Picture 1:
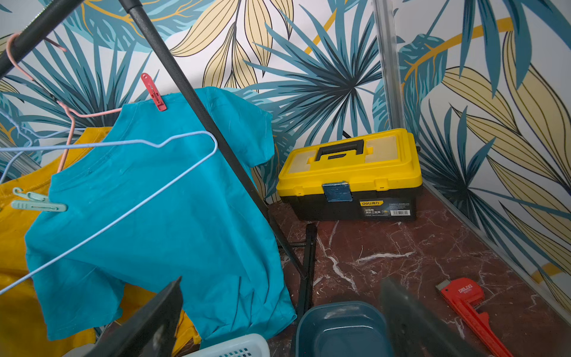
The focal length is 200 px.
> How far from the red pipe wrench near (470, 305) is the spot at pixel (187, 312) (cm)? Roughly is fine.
60 centimetres
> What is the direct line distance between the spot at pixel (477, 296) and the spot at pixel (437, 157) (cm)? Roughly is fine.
32 centimetres
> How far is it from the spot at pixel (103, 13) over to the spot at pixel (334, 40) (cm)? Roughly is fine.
62 centimetres
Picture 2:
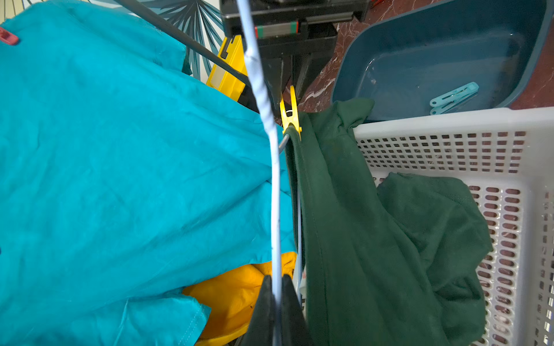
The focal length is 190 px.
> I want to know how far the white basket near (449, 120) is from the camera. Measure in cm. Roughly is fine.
20 centimetres
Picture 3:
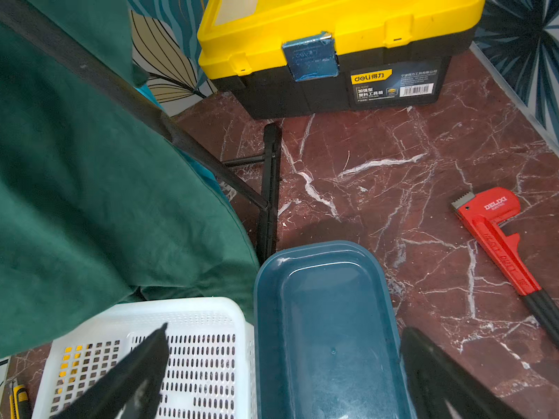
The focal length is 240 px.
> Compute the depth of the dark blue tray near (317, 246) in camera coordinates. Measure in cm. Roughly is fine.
30 centimetres
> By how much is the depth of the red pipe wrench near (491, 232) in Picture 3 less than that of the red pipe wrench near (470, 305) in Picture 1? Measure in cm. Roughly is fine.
6 centimetres
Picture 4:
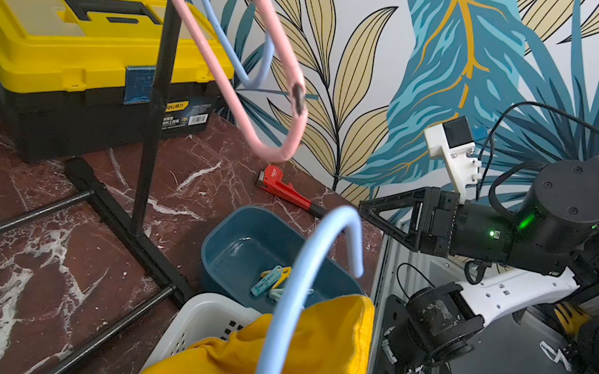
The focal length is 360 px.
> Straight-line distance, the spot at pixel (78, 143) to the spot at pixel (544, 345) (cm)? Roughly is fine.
94 centimetres
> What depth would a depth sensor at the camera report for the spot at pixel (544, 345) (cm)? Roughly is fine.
75 centimetres
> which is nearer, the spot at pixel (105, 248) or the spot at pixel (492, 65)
The spot at pixel (105, 248)
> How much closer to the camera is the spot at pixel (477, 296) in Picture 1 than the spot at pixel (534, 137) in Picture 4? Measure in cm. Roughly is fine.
33 centimetres
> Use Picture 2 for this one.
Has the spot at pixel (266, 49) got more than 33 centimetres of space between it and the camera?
No
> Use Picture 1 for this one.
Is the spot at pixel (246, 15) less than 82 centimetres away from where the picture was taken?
Yes
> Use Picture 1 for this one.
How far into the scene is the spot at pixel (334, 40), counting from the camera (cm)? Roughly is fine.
56 centimetres
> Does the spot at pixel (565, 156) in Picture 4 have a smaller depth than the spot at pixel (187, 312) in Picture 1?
No
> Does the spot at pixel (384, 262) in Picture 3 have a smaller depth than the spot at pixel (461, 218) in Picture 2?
No
